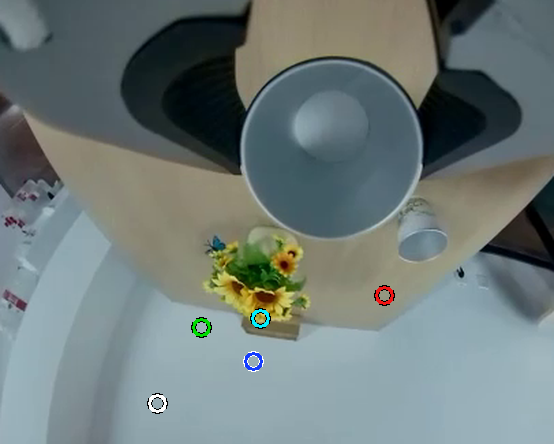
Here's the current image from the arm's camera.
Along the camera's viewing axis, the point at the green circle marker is 864 millimeters out.
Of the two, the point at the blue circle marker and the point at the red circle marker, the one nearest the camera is the point at the red circle marker.
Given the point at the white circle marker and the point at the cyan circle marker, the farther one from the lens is the point at the white circle marker.
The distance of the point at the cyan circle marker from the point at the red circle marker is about 384 millimeters.
